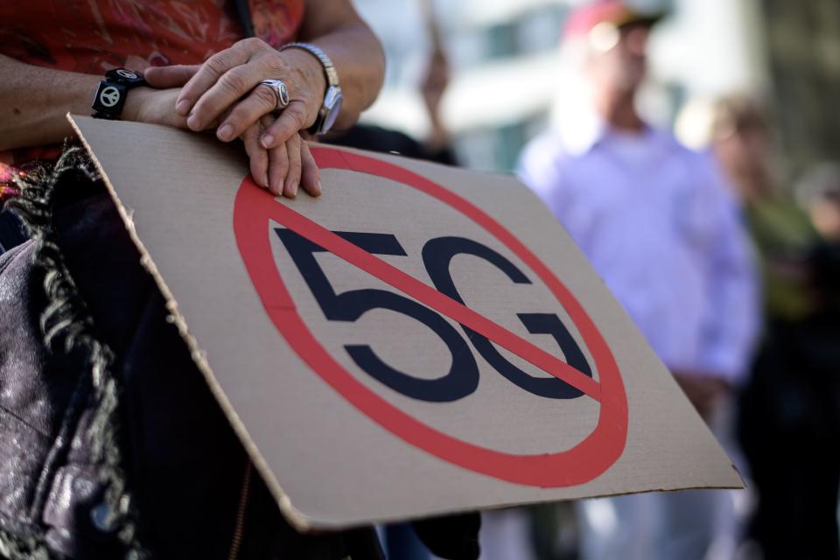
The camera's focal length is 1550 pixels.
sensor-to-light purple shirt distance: 8.9 ft.
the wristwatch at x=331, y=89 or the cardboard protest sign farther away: The wristwatch.
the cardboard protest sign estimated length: 2.0 ft.
